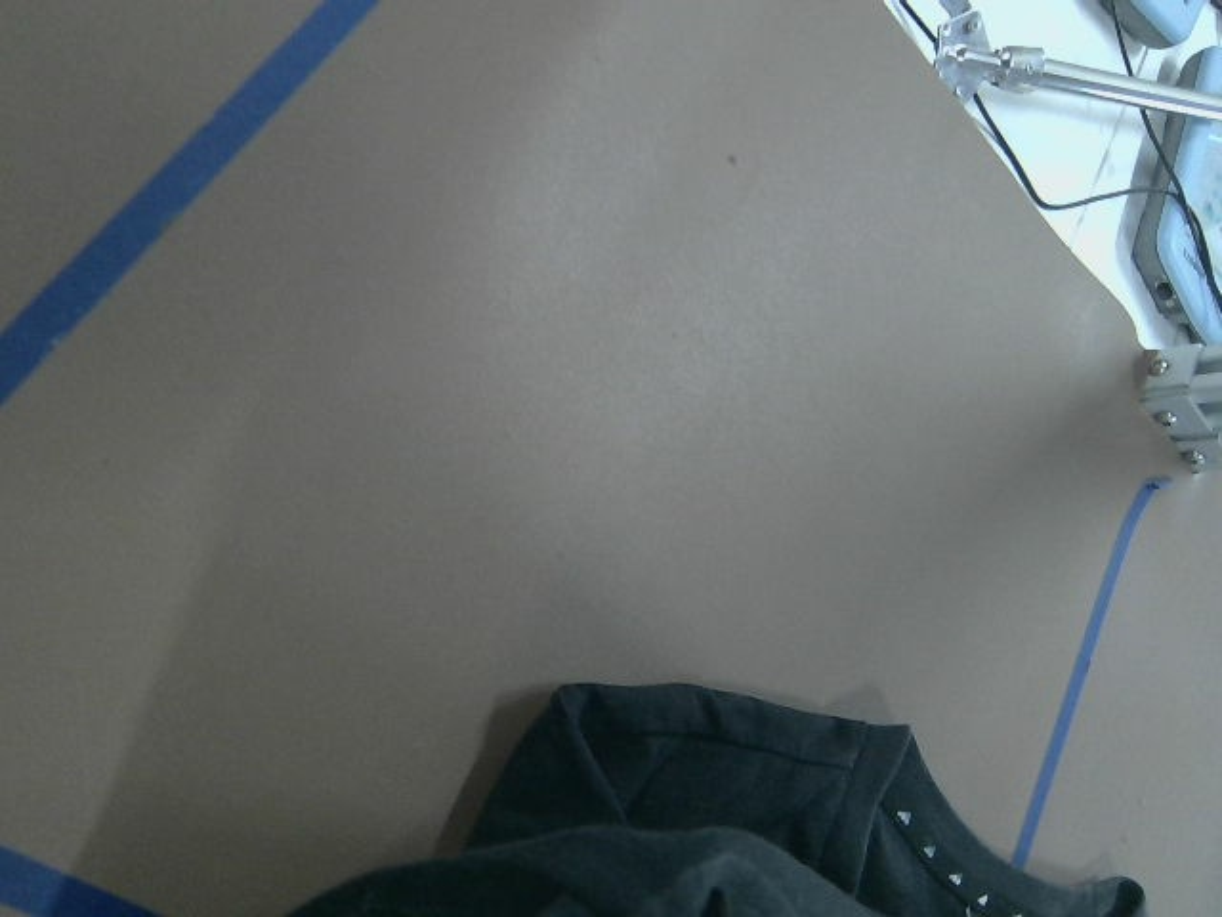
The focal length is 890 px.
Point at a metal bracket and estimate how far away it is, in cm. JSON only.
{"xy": [1180, 392], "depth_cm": 42.7}
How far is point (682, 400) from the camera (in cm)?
29.7
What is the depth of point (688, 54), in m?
0.308
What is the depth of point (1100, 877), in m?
0.405
